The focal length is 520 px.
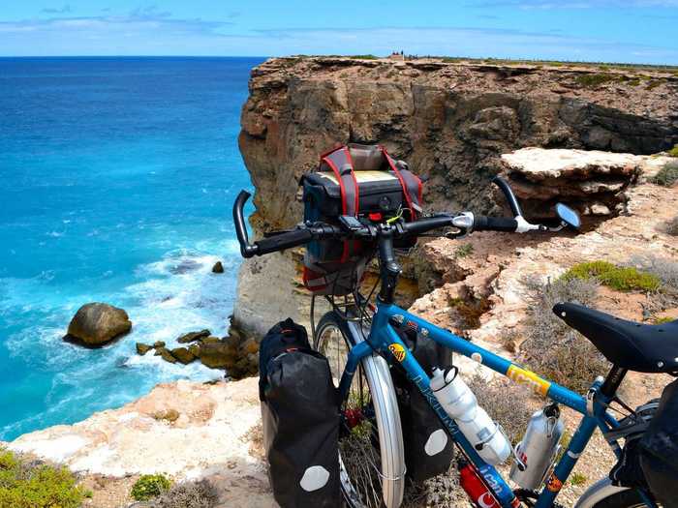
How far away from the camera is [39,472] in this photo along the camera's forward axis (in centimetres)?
432

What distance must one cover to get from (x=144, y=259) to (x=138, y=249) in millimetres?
2566

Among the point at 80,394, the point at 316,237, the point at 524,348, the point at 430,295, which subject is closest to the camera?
the point at 316,237

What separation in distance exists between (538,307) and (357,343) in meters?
3.78

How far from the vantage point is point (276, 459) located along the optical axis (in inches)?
120

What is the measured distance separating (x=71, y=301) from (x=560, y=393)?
103 ft

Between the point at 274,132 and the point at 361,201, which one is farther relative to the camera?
the point at 274,132

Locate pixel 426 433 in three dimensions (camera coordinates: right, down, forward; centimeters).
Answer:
(53, 110, 318)

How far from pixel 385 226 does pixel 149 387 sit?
68.3ft

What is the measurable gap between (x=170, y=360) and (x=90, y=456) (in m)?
18.9

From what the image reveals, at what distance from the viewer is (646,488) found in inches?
85.0

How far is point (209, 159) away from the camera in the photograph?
229 feet

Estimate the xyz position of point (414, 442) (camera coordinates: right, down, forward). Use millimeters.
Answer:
(460, 1158, 3205)

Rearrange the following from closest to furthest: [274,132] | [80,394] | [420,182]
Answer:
[420,182]
[80,394]
[274,132]

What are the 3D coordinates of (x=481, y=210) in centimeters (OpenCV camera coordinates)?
(552, -168, 2020)

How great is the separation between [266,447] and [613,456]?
2.91m

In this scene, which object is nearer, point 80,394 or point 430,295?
point 430,295

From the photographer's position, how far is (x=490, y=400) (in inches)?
181

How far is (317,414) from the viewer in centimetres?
297

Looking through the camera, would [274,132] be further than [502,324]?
Yes

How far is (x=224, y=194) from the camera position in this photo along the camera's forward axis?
178 feet

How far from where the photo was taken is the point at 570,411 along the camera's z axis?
4852mm

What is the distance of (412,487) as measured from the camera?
3793 mm
